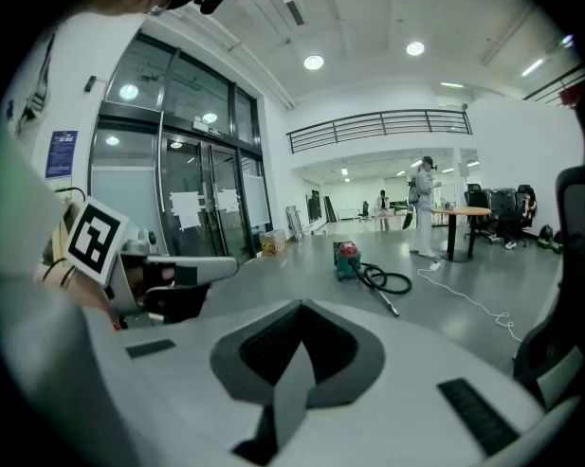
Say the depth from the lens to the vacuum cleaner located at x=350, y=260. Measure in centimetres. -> I'd estimate 164.2 centimetres.
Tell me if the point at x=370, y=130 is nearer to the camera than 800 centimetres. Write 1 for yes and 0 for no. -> 1
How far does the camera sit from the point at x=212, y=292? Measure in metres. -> The depth is 1.886 metres.
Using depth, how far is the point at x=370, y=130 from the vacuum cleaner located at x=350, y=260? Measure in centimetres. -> Estimated: 427.0 centimetres.
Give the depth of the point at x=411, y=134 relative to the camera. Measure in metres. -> About 2.889 metres from the camera.
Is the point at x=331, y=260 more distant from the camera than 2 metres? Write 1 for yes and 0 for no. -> 1
